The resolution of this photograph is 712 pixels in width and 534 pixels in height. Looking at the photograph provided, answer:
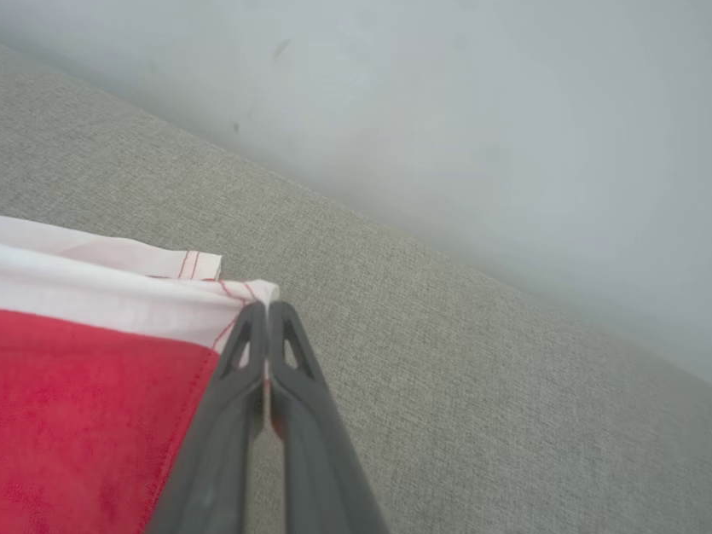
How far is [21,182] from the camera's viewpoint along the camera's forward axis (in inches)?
7.08

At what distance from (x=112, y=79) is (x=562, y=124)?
0.38 metres

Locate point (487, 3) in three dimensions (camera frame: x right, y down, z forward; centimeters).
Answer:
(7.6, -15.4, 27.2)

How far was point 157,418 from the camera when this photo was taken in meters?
0.14

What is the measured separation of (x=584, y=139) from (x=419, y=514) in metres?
0.27

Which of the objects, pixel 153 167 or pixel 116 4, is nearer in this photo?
pixel 153 167

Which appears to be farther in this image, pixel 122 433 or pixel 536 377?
pixel 536 377

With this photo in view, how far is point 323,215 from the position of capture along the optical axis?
0.782ft

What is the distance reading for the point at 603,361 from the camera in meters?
0.24

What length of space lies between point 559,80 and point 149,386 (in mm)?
295

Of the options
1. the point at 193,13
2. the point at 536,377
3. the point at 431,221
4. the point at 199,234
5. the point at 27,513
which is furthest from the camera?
the point at 431,221

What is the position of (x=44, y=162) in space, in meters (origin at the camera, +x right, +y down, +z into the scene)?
(-0.157, -0.054, 0.192)

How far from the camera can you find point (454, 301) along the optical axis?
231 millimetres

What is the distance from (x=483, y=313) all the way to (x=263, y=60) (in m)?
0.25

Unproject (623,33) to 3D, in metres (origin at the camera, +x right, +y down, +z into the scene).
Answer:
(0.147, -0.129, 0.265)

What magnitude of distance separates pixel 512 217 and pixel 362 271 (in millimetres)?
194

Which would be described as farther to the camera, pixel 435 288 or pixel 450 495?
pixel 435 288

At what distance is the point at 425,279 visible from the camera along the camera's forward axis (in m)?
0.23

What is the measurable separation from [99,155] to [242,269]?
104mm

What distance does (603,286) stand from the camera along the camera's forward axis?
1.266 feet

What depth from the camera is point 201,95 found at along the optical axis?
36.7 cm

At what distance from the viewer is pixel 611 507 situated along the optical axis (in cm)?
19.1

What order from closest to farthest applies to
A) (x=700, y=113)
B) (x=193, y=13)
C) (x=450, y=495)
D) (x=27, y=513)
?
(x=27, y=513), (x=450, y=495), (x=700, y=113), (x=193, y=13)
